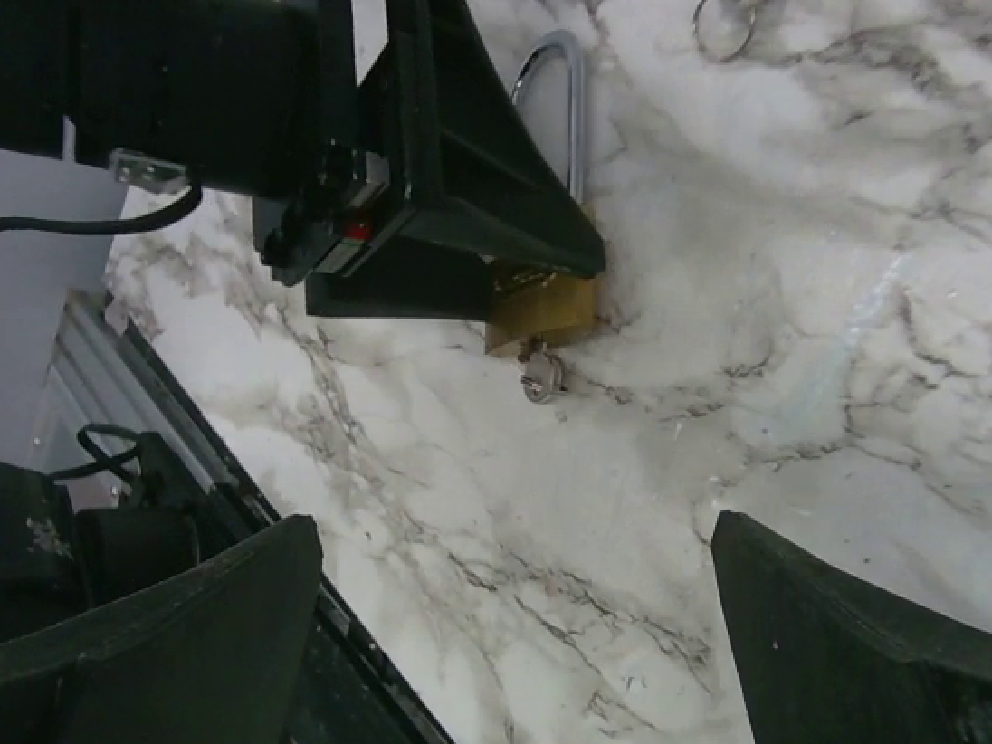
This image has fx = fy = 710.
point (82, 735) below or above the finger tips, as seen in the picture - Below.
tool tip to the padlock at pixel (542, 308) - 14.0 centimeters.
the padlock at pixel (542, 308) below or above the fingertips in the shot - Above.
